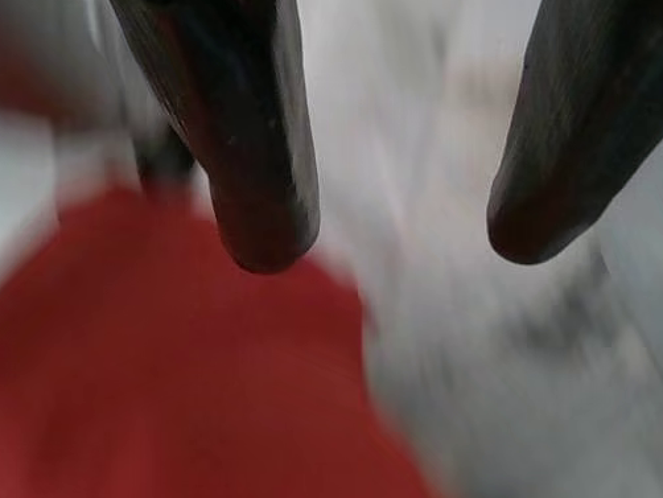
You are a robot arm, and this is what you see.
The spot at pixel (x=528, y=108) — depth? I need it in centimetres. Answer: Roughly 7.9 centimetres.
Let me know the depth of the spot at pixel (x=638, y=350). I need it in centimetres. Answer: The depth is 71.4 centimetres.
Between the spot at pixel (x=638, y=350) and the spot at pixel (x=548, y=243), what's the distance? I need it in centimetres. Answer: Roughly 75.7 centimetres.
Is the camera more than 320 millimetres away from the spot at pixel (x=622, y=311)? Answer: Yes
